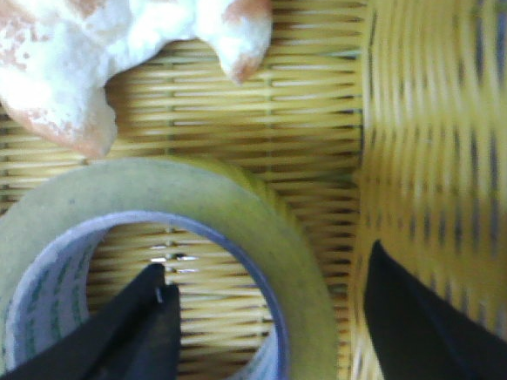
Input: Splitting the photo into two halves along a vertical line through the gripper, is the croissant at column 64, row 32 missing from the left or right part?
Output: Right
Input: If you swept your eyes down from the top edge of the picture, which of the croissant at column 64, row 32 or the tape at column 40, row 247 would you come to first?
Output: The croissant
Input: Which side of the image centre has room free of the tape at column 40, row 247, right or left?
Output: Right
